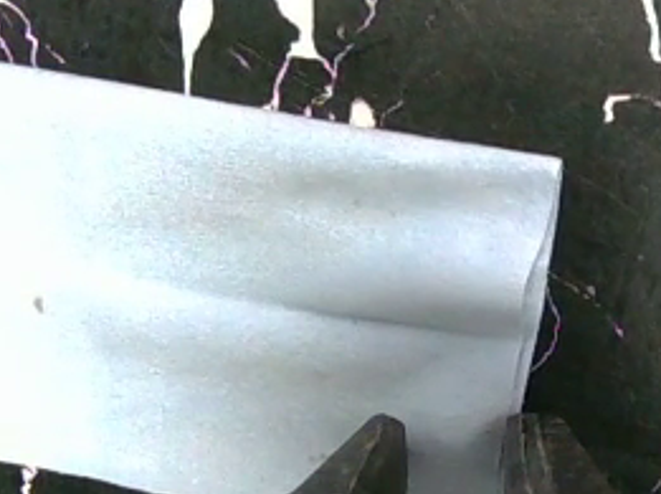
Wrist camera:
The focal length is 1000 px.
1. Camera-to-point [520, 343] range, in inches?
About 5.7 inches from the camera.
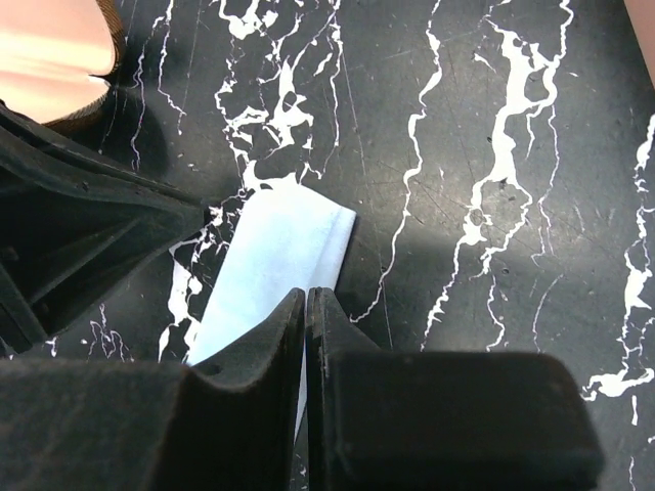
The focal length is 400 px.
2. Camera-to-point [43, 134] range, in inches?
About 5.1 inches from the camera.
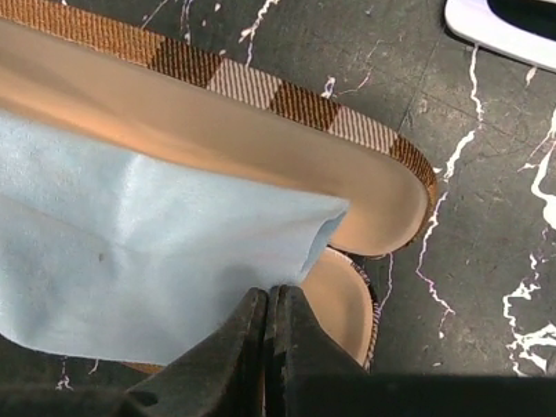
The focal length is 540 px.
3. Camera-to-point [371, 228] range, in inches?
About 6.6 inches from the camera.
